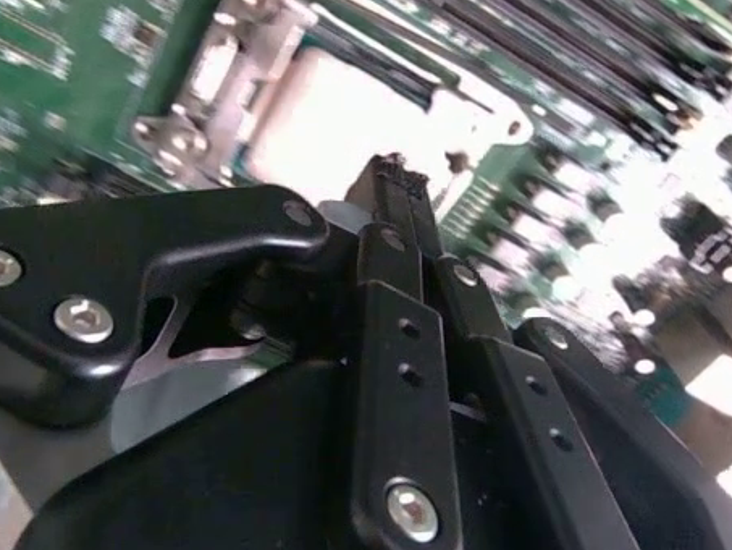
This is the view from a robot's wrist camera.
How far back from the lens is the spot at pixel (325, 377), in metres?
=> 0.086 meters
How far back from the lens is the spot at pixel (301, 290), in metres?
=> 0.110 meters
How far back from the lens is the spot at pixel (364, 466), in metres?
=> 0.067 meters
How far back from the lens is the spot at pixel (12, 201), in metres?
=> 0.200 meters
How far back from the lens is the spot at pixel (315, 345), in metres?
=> 0.109 meters
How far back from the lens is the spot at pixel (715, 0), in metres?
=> 0.172 meters
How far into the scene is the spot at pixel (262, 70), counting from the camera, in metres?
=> 0.172 meters
